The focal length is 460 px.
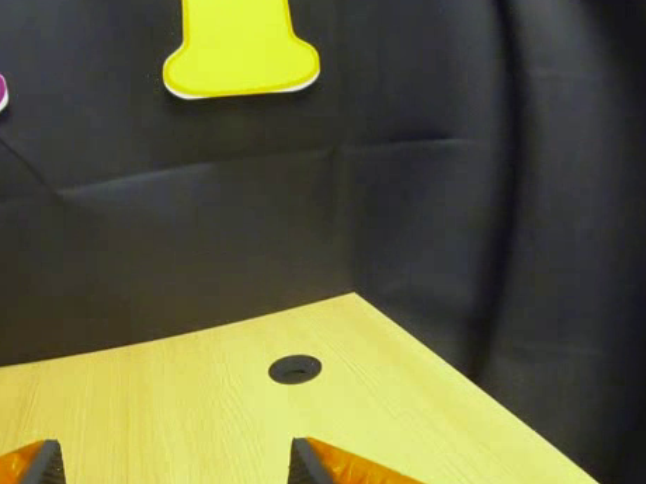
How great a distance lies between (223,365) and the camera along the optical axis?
1.464 feet

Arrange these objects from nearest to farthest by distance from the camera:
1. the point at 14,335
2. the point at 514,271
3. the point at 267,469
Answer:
the point at 267,469, the point at 14,335, the point at 514,271

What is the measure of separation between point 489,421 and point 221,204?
35.9 cm

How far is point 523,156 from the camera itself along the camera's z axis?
0.544m

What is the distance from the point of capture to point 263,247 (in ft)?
1.684

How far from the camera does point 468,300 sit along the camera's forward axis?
61.8 cm

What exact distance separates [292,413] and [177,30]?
0.417 meters

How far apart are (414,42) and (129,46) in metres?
0.327

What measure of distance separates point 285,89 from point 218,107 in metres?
0.076

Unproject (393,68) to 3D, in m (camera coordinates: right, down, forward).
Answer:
(0.098, -0.224, 0.493)

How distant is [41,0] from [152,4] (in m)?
0.109

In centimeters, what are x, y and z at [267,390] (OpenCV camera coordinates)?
(-4.5, 15.7, 40.1)

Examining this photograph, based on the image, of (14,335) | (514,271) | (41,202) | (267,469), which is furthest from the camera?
(514,271)

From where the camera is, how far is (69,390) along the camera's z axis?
391 mm

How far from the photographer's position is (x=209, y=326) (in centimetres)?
52.6

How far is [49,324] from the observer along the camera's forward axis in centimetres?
43.3

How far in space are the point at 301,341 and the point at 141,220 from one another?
22.8 centimetres

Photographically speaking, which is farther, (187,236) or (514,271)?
(514,271)

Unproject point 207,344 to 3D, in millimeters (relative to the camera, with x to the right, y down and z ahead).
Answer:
(-127, 133, 489)

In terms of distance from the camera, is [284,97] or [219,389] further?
[284,97]

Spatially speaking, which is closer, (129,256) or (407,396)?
(407,396)

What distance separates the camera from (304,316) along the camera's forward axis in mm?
546

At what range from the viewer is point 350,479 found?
116 mm
